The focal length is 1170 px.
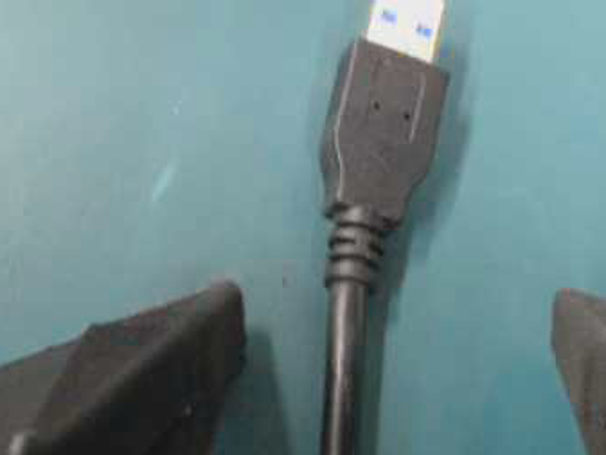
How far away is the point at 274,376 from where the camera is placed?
159 mm

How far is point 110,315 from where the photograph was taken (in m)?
0.160

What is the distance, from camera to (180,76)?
7.00 inches

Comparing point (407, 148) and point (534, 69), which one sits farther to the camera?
point (534, 69)

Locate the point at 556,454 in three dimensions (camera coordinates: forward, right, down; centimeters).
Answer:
(15.8, 3.5, 3.1)

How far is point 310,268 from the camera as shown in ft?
0.546

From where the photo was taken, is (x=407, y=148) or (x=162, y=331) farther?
(x=407, y=148)

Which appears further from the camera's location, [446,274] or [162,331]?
[446,274]

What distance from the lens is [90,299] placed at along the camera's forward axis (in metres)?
0.161

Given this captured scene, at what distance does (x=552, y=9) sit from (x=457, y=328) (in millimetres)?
59

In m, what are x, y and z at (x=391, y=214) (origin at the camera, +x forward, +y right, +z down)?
(0.155, 0.012, -0.002)

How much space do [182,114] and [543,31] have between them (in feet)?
0.198

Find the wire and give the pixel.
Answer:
[342,423]

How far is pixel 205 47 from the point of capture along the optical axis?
0.592 feet

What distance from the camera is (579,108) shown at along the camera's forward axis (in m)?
0.183

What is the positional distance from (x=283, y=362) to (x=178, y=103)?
0.142ft

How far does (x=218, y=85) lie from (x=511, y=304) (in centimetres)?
5.5

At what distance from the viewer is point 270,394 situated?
0.517 feet
